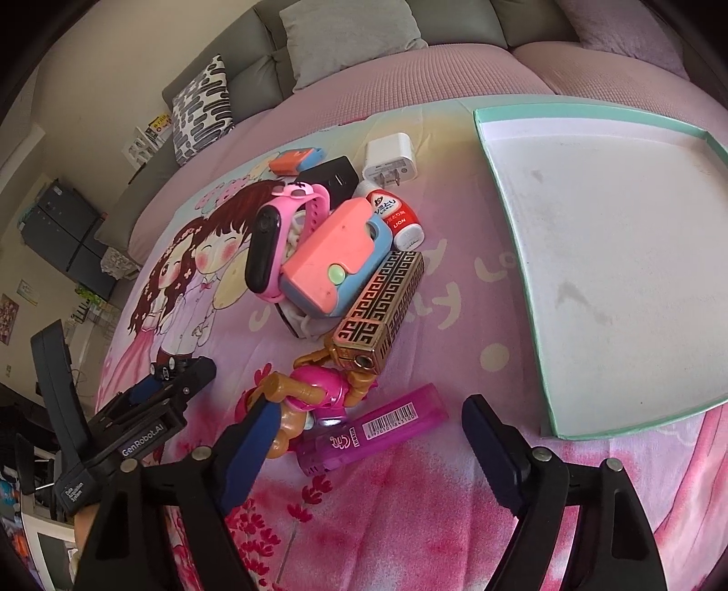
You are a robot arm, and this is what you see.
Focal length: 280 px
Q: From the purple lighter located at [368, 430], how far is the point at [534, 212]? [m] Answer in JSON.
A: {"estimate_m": 0.156}
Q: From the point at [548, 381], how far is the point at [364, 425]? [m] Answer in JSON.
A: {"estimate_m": 0.086}
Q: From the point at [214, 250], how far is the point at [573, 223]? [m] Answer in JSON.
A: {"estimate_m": 0.339}
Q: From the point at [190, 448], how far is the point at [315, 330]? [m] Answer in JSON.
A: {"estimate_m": 0.150}
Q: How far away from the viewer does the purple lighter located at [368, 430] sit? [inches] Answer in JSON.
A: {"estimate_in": 4.7}
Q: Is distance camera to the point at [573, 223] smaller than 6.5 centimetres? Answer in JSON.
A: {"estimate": false}
